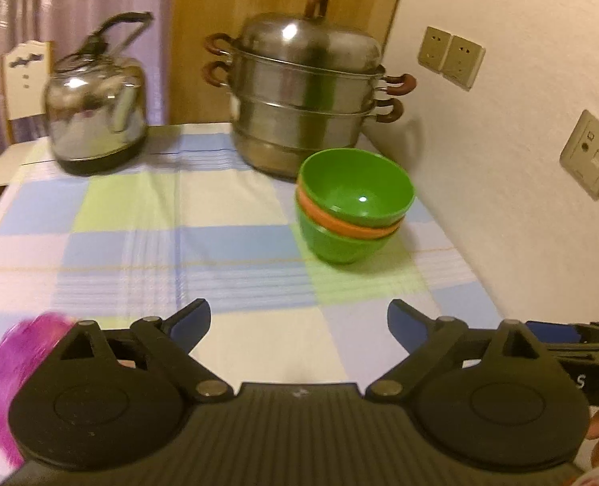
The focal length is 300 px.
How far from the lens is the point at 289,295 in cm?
37.0

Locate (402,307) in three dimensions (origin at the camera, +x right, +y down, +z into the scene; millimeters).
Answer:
(46, 29, 126)

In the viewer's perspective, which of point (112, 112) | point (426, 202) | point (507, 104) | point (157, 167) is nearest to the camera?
point (507, 104)

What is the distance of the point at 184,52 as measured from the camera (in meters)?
0.51

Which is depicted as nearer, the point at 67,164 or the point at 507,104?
the point at 507,104

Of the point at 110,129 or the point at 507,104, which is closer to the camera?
the point at 507,104

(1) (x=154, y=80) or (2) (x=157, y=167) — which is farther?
(1) (x=154, y=80)

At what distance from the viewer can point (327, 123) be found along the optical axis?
0.45 meters

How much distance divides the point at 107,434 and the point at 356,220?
0.31 meters

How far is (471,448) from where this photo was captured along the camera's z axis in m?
0.04

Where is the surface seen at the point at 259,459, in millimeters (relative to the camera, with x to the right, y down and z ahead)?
(-7, 38, 41)

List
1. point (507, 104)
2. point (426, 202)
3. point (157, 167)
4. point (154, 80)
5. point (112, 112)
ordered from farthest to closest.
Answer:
point (154, 80) → point (426, 202) → point (157, 167) → point (112, 112) → point (507, 104)

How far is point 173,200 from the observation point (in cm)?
45.1

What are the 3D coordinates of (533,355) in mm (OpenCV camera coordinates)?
(70, 35, 64)

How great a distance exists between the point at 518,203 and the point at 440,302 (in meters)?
0.20

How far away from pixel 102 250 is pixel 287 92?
1.164 ft

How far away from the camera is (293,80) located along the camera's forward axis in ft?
1.28

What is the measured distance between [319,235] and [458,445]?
0.33 m

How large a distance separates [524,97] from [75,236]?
2.346 feet

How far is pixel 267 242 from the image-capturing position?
42.6 centimetres

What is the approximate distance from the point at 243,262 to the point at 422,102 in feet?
1.61

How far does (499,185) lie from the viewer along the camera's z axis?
1.311 feet

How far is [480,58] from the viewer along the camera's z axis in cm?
37.0
